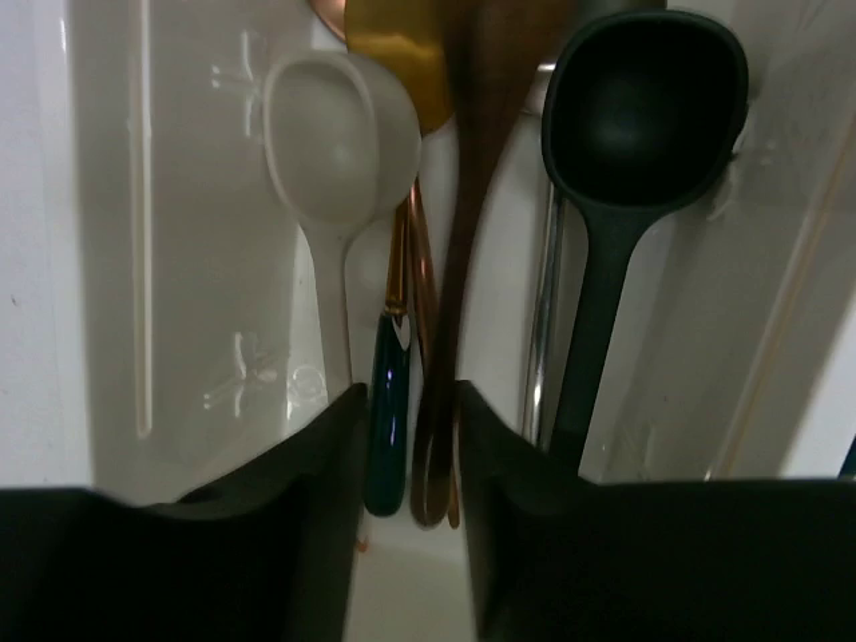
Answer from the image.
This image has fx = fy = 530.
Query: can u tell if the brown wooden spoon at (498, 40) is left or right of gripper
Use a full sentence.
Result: The brown wooden spoon at (498, 40) lies to the gripper's right.
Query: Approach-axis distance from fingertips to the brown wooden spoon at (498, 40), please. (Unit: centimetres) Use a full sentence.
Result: To be level with the brown wooden spoon at (498, 40), the gripper must still advance 5.8 cm.
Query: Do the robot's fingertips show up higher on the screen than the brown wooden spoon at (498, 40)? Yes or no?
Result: No.
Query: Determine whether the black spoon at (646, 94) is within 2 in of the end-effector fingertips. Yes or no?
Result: No
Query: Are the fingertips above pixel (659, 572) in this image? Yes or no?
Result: Yes.
